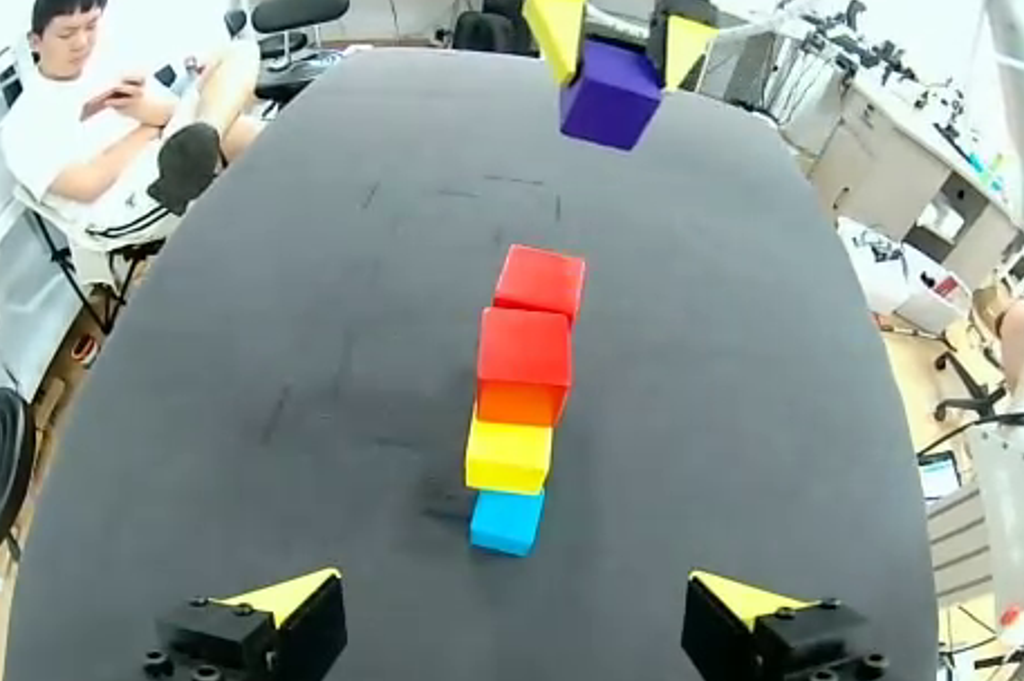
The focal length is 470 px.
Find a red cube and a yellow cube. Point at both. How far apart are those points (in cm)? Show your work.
Red cube: pixel (523, 361), depth ≈ 15.9 cm
Yellow cube: pixel (507, 453), depth ≈ 17.1 cm
Gap in the image plane ≈ 3.3 cm
Depth gap = 17.1 - 15.9 = 1.2 cm
Distance = √(gap in the image plane² + depth gap²) = √(3.3² + 1.2²) = 3.5 cm
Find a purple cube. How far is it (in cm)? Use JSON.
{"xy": [612, 99], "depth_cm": 14.2}
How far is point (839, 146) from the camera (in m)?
1.461
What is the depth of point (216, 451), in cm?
24.8
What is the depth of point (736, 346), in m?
0.330
